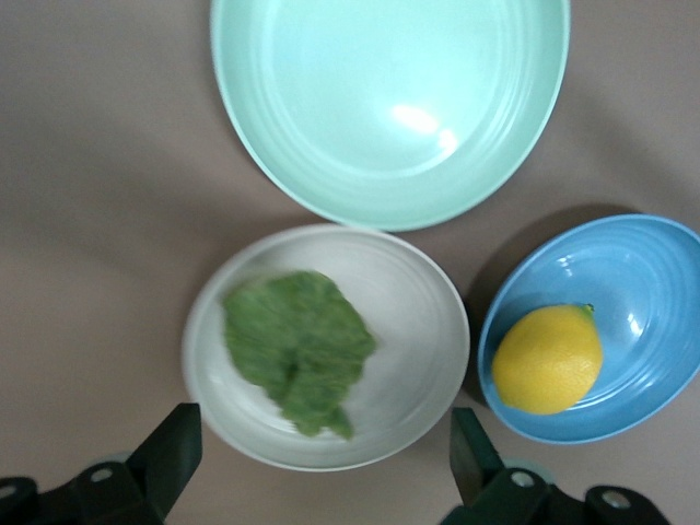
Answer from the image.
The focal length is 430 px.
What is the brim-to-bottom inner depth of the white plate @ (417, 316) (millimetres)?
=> About 27 millimetres.
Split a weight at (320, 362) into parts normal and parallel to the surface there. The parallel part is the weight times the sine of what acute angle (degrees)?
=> About 6°.
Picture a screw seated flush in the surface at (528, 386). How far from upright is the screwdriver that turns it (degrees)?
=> About 38°.
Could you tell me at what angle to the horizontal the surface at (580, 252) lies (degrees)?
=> About 16°.
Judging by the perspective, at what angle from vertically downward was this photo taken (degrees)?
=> About 21°.
